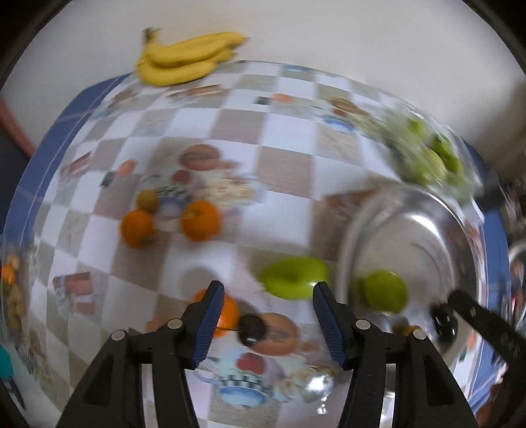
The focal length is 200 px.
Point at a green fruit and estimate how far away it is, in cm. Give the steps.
Position in the image: (291, 278)
Opposite edges: (258, 278), (327, 278)
Size in pixels = 327 - 258 = 69 px
Real size ≈ 5.6 cm
Distance from the camera = focal length × real size / size in pixels = 200 × 5.6 / 69 = 16.2 cm
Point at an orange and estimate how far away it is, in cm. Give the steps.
Position in the image: (201, 217)
Opposite edges: (200, 200), (200, 241)
Size in pixels = 241 - 200 = 41 px
Real size ≈ 3.6 cm
Distance from the camera = focal length × real size / size in pixels = 200 × 3.6 / 41 = 17.6 cm
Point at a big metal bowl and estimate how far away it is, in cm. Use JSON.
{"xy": [404, 230], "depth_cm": 20.2}
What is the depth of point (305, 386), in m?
0.15
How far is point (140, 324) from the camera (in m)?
0.15
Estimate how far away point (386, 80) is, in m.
0.28
